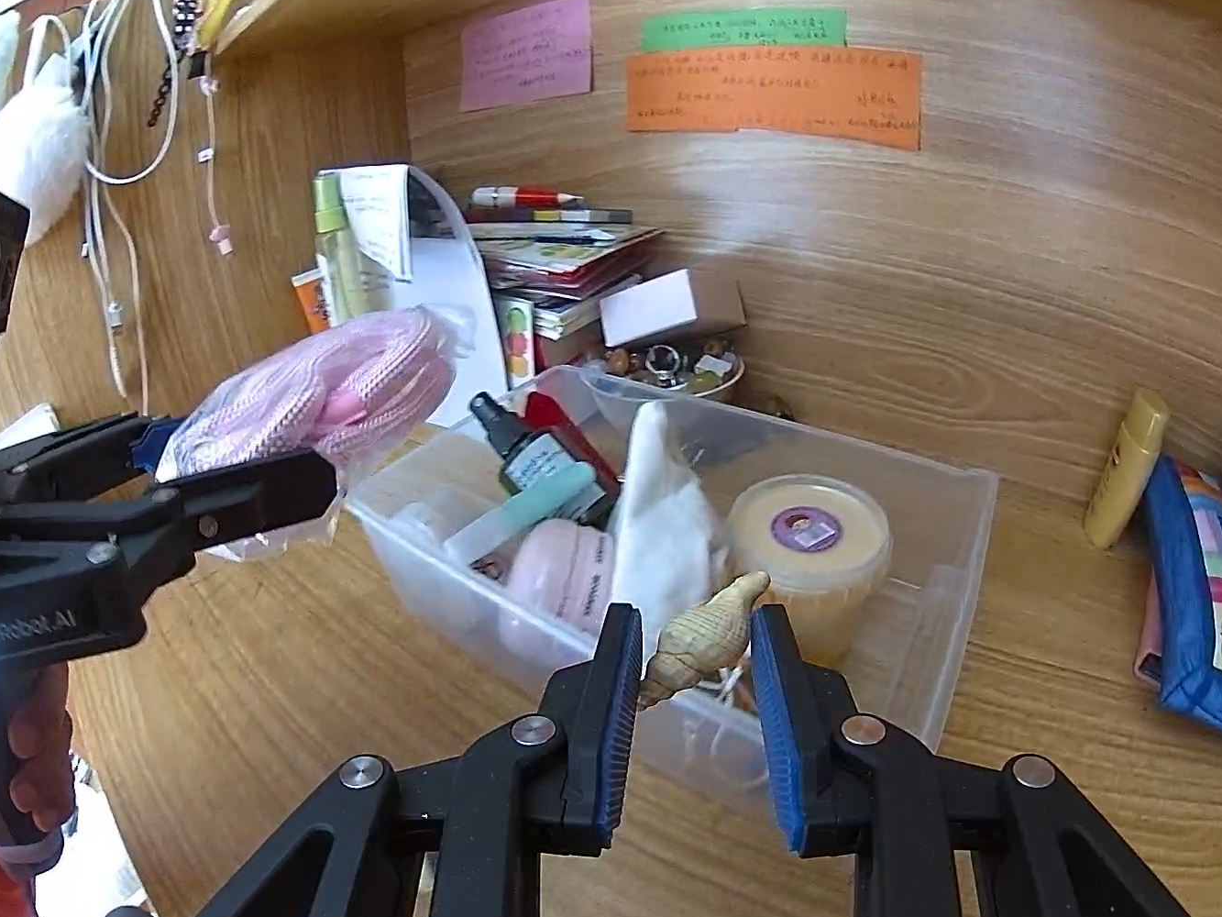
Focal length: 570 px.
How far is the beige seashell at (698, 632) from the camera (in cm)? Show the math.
Real size ≈ 1.5 cm
Endpoints: (685, 611), (721, 670)
Size in pixels = √((721 − 685)² + (670 − 611)²) = 69 px
Distance from the camera = focal length × real size ÷ size in pixels = 570 × 1.5 ÷ 69 = 12.4 cm
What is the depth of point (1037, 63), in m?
0.211
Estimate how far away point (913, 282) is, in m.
0.329
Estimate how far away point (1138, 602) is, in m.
0.260
